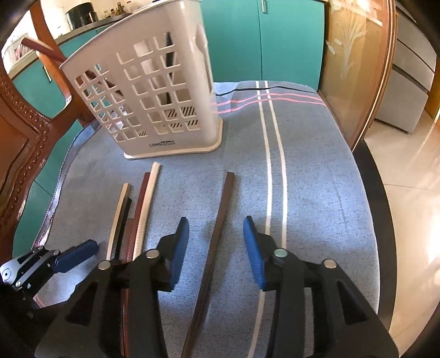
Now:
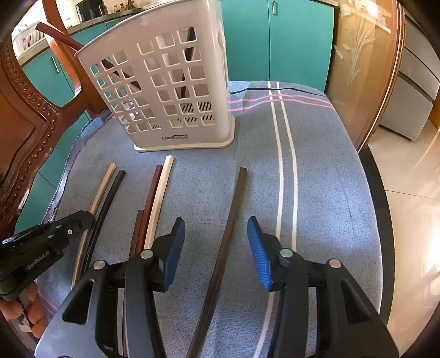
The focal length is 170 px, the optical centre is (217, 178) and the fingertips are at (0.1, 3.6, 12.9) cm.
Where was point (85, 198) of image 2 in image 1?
[79, 206]
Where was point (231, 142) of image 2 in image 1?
[218, 146]
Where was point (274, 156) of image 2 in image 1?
[262, 158]
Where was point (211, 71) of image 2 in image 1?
[192, 75]
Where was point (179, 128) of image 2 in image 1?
[165, 134]
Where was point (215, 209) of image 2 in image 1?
[203, 215]
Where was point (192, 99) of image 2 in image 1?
[174, 105]
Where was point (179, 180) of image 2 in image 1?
[167, 187]
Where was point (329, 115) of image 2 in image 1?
[320, 112]
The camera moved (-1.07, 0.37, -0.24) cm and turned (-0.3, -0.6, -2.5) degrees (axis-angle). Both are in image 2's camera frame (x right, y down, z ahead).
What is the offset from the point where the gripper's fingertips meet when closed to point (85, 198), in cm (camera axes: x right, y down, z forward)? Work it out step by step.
Match in image 1: (79, 206)
Lens distortion: too large to triangulate
Depth by eye: about 16.9 cm
Right of the camera: about -17.0 cm
Down from the camera: about 2.5 cm
Offset = (right, down, depth) - fingertips = (-17.0, 2.5, 16.9) - (0.1, 3.6, 12.9) = (-17.1, -1.1, 4.0) cm
Is that point where the fingertips would close? no
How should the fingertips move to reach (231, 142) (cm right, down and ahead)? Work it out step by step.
Match in image 1: (218, 146)
Lens distortion: small
Corrected for the turn = (218, 146) rotated by (0.3, 0.6, 2.5) degrees = (221, 145)
Parallax in x = 221 - 231 = -10 px
Pixels from centre = 221 - 217 = 4 px
Depth = (focal length * move right - pixels from centre * move ahead) / parallax = (170 * (-1.07) - 4 * (-0.24)) / (-10) = (-181.9 - (-0.96)) / (-10) = -180.94 / (-10) = 18.1 cm
Right of the camera = (x - centre x) * depth / focal length = (231 - 217) * 18.1 / 170 = 1.5 cm
Down from the camera = (y - centre y) * depth / focal length = (142 - 178) * 18.1 / 170 = -3.8 cm
Offset = (right, down, depth) - fingertips = (1.5, -3.8, 18.1) - (0.1, 3.6, 12.9) = (1.4, -7.4, 5.2) cm
Is that point where the fingertips would close? no
